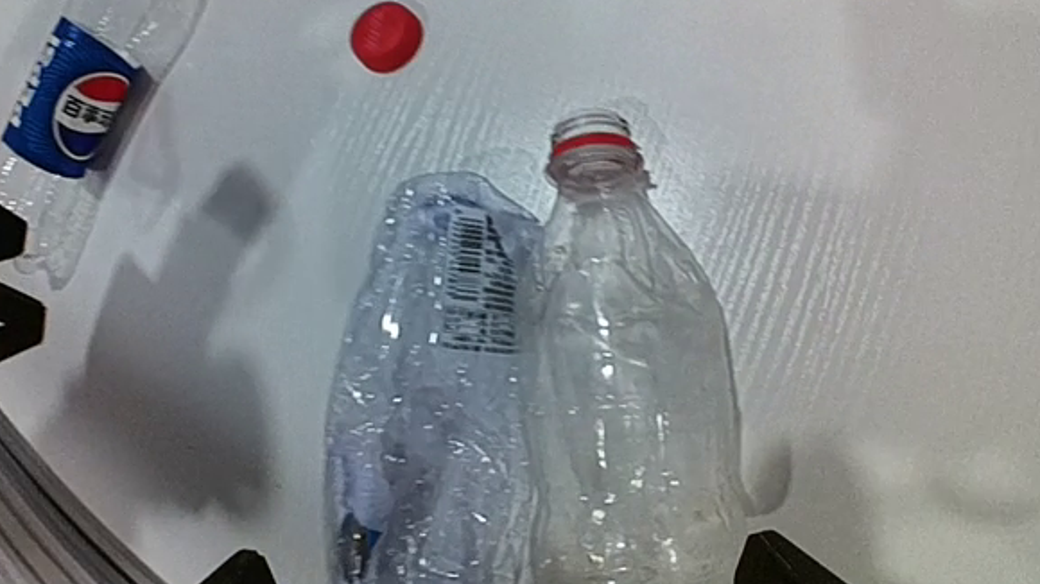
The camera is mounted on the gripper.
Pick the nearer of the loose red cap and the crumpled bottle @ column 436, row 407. crumpled bottle
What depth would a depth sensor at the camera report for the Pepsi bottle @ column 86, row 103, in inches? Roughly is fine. 11
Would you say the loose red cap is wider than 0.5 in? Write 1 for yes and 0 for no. 1
